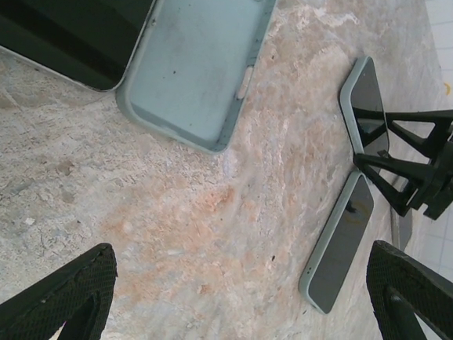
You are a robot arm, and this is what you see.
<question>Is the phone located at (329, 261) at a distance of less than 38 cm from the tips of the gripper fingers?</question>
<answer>yes</answer>
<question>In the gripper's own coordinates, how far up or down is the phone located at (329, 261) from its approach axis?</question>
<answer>down 16.7 cm</answer>
